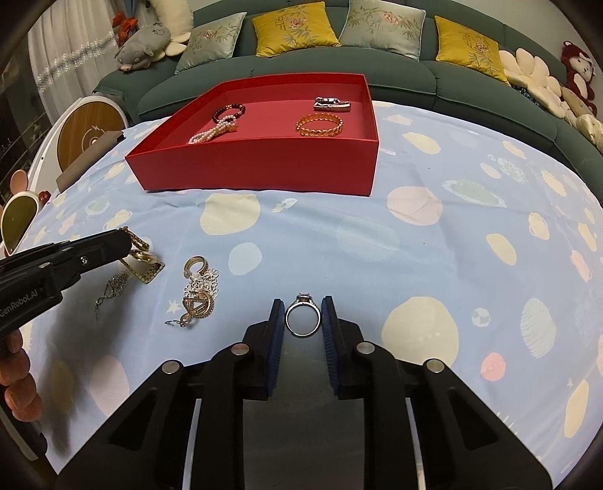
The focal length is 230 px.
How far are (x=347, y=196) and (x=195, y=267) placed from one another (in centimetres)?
12.5

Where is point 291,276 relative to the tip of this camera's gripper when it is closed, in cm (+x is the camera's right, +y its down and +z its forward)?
(-0.7, -1.7, 1.0)

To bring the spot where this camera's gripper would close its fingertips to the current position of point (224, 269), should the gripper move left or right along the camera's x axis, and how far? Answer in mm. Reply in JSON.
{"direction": "left", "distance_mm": 52}

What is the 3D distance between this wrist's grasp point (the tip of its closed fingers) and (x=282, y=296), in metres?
0.014

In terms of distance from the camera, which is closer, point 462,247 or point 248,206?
point 462,247

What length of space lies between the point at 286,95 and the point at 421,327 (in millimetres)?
365

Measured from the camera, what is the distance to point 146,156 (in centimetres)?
17.1

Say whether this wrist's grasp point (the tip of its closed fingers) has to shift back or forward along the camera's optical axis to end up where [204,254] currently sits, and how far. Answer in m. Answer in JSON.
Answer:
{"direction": "forward", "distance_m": 0.026}

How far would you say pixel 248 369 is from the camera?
0.072 metres

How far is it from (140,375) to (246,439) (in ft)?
0.257

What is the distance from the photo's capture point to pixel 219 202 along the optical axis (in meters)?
0.184

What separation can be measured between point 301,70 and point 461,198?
0.799 metres

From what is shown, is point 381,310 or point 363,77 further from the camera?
point 363,77

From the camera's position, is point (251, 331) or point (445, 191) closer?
point (251, 331)

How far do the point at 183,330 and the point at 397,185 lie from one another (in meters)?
0.193

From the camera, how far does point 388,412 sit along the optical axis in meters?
0.048

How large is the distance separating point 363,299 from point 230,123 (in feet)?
0.880

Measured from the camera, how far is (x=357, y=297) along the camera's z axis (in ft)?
0.416

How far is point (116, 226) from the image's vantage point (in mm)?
189

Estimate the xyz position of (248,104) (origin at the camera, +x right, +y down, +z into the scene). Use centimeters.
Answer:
(-8.9, -23.4, 33.2)

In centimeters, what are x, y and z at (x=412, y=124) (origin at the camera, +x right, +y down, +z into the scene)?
(14.6, -15.8, 25.2)

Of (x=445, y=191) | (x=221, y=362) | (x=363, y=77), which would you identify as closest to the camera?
(x=221, y=362)

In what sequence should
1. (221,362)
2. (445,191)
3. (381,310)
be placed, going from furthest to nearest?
(445,191), (381,310), (221,362)

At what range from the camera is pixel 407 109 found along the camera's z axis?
0.925ft

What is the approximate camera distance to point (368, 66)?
62.5 centimetres

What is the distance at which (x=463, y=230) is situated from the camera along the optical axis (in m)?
0.146

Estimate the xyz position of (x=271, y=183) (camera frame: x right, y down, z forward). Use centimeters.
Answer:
(-2.4, -4.9, 18.0)
